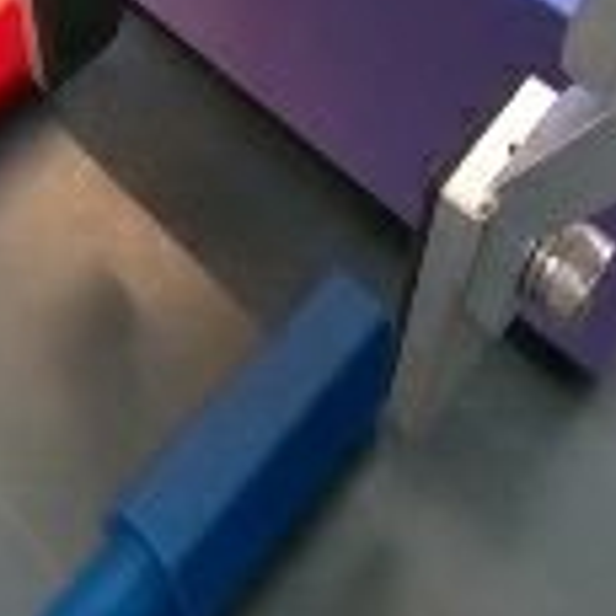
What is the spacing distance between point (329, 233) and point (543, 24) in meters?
0.059

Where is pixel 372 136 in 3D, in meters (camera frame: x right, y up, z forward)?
(0.013, 0.027, 0.183)

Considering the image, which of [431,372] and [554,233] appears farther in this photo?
[431,372]

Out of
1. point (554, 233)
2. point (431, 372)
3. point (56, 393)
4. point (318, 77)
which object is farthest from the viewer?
point (318, 77)

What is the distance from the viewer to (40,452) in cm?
15.2

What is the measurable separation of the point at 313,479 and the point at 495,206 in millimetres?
51

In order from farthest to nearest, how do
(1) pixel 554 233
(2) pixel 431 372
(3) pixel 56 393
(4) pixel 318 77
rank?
(4) pixel 318 77
(3) pixel 56 393
(2) pixel 431 372
(1) pixel 554 233

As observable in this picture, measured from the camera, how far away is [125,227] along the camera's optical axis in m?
0.183

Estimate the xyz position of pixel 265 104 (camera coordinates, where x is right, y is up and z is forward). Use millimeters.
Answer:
(-11, 36, 201)

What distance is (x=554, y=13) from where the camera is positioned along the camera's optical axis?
145 mm

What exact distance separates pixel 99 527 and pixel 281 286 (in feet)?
0.187

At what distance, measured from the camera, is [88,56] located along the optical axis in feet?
0.593

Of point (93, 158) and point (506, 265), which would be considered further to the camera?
point (93, 158)

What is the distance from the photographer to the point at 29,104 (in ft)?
0.651

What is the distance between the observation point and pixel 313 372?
144 mm

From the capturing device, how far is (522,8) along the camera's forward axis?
149mm

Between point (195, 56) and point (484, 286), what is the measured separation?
0.119 m

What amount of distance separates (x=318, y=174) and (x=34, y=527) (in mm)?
92

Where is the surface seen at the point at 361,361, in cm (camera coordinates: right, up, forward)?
(0.9, -0.7, 15.0)

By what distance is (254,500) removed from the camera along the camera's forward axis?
134mm

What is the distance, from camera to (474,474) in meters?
0.164

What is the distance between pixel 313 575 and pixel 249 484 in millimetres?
24

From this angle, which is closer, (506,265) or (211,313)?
(506,265)
